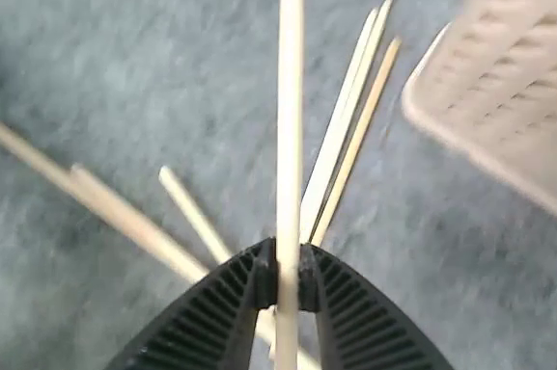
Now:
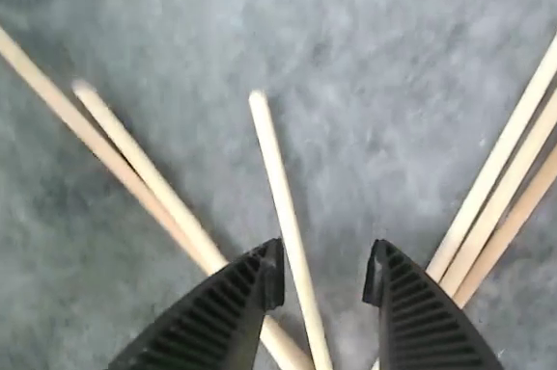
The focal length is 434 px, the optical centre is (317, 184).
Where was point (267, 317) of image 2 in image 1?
hidden
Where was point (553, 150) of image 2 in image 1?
[350, 156]
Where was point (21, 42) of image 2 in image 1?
[43, 153]
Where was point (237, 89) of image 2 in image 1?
[169, 156]
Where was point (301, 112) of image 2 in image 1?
[207, 162]
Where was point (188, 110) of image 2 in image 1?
[142, 173]
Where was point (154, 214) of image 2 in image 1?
[129, 234]
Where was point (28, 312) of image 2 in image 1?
[59, 311]
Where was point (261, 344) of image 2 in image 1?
hidden
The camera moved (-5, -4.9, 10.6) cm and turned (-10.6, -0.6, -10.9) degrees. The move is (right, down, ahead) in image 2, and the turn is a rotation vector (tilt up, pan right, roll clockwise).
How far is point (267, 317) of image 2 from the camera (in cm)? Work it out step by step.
Same point in image 1: hidden, so can't triangulate
Depth by eye ≈ 15.3 cm
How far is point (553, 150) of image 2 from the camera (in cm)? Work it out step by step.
Same point in image 1: (350, 156)
Lens distortion: small
Corrected for the turn = (350, 156) rotated by (10.6, 0.6, 10.9) degrees = (368, 81)
Parallax in x = 368 - 553 = -185 px
Pixels from centre = 368 - 317 = 51 px
Depth = (focal length * move right - pixels from centre * move ahead) / parallax = (434 * (-5) - 51 * 10.6) / (-185) = (-2170 - 540.6) / (-185) = -2710.6 / (-185) = 14.7 cm
